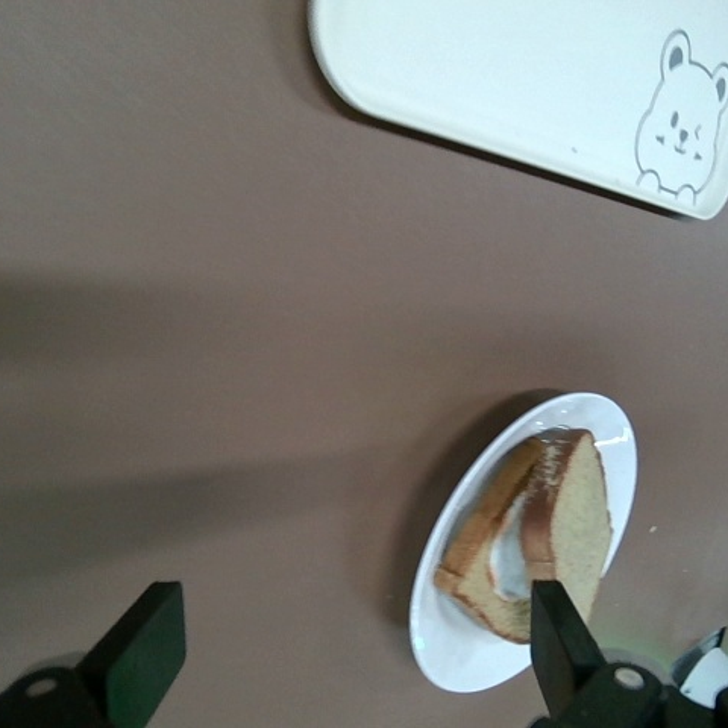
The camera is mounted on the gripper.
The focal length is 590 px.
- the white plate at (463,658) forward separation from the gripper tips along the gripper's axis: 0.222 m
- sideways and up-down TCP shift to the white plate at (463,658): right by 0.056 m, then down by 0.155 m
- fingertips to the white filling at (510,583) along approach axis: 0.207 m
- left or right from the fingertips to the white filling at (510,583): right
